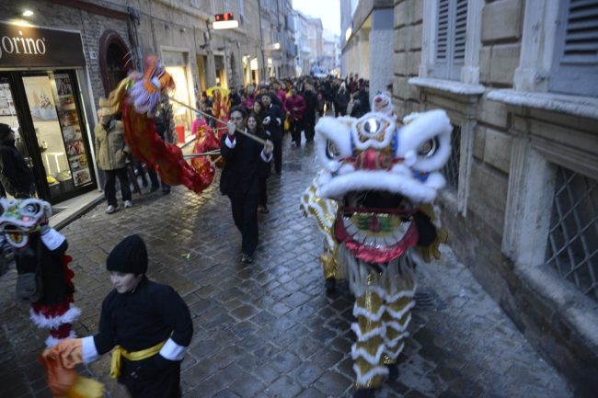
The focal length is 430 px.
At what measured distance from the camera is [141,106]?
5.00m

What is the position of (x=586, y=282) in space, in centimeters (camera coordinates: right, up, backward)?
(237, -69, -354)

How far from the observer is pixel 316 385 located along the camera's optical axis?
360 centimetres

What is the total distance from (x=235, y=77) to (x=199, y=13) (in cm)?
661

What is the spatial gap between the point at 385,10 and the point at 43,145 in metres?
10.2

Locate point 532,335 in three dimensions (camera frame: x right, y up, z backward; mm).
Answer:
(2131, -1253, -3926)

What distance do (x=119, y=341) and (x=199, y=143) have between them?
650 centimetres

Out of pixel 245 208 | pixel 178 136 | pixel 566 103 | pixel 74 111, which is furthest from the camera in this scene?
pixel 178 136

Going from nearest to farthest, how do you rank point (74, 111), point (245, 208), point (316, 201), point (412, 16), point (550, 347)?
point (550, 347) → point (316, 201) → point (245, 208) → point (412, 16) → point (74, 111)

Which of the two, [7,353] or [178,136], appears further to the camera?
[178,136]

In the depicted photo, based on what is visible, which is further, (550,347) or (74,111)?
(74,111)

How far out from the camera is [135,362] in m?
2.68

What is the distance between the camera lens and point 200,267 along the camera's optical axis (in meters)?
5.90

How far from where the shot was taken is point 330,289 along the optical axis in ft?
16.4

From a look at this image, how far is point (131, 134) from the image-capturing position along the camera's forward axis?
565cm

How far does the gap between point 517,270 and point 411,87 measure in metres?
4.80

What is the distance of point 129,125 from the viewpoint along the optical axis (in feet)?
18.1

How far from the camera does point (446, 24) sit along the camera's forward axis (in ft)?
20.2

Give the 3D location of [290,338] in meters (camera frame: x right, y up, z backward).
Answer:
(-0.09, -1.38, -4.23)

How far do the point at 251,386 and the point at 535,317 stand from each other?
8.45 ft

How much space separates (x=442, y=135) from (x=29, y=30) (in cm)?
778

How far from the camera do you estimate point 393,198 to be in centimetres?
326

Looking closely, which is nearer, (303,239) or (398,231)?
(398,231)
